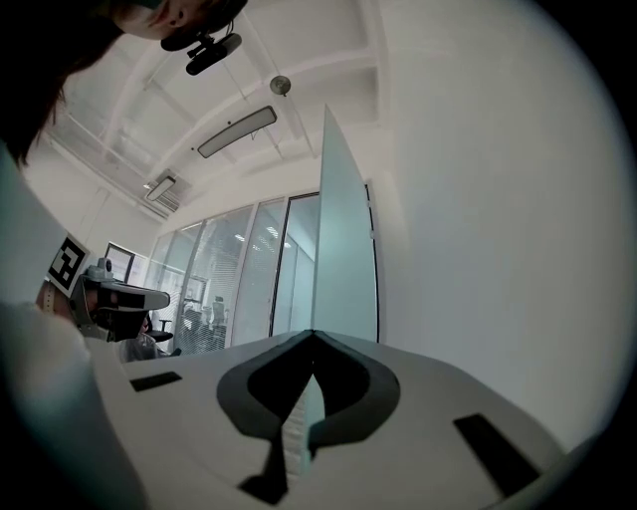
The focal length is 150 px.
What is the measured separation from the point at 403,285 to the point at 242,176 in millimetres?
2765

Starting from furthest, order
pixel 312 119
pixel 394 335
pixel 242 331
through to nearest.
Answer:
pixel 312 119, pixel 242 331, pixel 394 335

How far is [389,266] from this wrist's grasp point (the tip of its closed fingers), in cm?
114.6

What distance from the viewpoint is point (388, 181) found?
1.374 m

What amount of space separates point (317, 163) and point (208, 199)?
6.990 feet

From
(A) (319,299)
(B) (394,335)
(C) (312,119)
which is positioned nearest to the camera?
(A) (319,299)

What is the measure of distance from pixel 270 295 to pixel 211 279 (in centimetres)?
93.9

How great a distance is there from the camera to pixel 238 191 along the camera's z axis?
2101 millimetres

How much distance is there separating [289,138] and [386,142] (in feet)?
5.257

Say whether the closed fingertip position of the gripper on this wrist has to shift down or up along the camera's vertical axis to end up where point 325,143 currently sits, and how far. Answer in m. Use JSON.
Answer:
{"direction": "up", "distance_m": 0.514}

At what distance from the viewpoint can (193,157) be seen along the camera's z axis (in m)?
2.295

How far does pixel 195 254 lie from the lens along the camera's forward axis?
192.7 cm

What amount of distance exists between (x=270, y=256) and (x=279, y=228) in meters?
0.319

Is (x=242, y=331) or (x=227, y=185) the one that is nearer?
(x=242, y=331)

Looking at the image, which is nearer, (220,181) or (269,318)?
(269,318)

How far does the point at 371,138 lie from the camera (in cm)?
170.0

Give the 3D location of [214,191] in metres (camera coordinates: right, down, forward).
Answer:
(-1.945, -1.214, 2.402)

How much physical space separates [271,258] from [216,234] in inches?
43.92

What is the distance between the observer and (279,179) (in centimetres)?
187.8

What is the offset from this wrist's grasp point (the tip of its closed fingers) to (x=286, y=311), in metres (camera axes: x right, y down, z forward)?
(-0.270, 0.443, 1.176)

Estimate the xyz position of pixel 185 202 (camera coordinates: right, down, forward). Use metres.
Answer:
(-3.130, -1.264, 2.796)

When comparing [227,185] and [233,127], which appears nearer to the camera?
[233,127]

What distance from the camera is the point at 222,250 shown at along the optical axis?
1747 mm

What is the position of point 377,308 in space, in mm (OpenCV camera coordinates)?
(444, 386, 1029)

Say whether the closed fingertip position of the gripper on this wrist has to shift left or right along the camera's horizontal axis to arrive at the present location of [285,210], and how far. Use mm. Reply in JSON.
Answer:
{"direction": "left", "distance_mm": 355}

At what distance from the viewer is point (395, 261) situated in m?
1.098

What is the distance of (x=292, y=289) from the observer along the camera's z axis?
134.0cm
